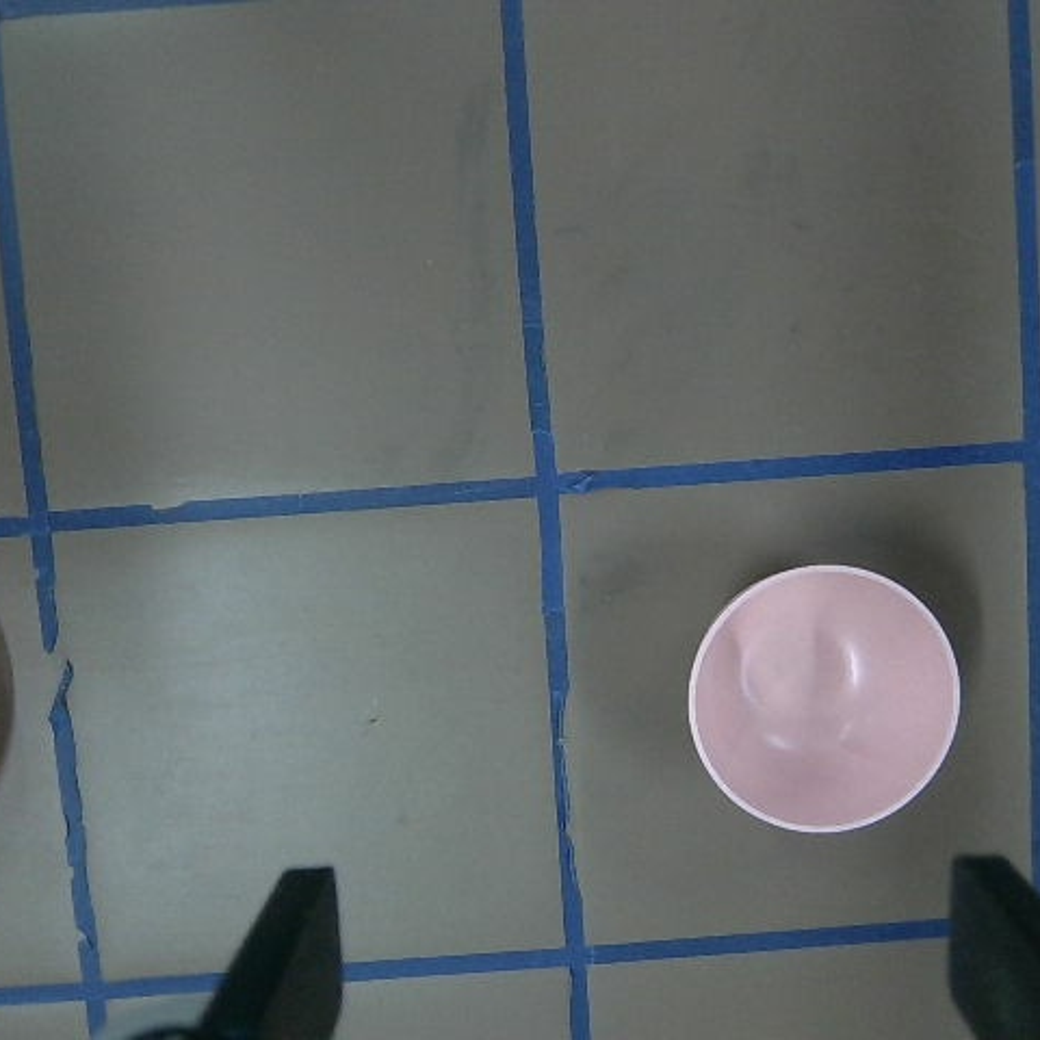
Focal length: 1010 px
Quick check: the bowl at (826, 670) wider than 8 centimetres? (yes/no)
Yes.
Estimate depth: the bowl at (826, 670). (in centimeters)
48.0 centimetres.
